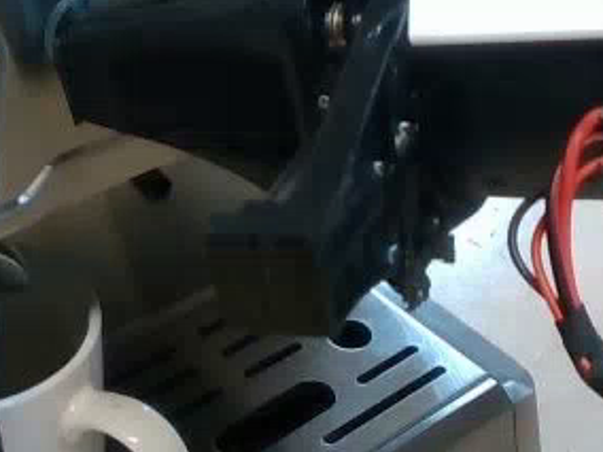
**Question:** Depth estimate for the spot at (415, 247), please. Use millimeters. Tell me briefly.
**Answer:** The estimated depth of the spot at (415, 247) from the camera is 234 millimeters.

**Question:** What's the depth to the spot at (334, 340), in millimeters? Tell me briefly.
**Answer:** The spot at (334, 340) has a depth from the camera of 539 millimeters.

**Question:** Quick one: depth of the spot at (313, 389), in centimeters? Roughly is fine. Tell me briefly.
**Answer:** The spot at (313, 389) lies at roughly 51 centimeters from the camera.

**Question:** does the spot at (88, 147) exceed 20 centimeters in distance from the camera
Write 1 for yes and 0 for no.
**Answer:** 1

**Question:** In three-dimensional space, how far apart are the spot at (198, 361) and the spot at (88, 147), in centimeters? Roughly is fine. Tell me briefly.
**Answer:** The Euclidean distance from the spot at (198, 361) to the spot at (88, 147) measures 22 centimeters.

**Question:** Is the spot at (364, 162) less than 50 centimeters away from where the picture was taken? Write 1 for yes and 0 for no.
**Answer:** 1

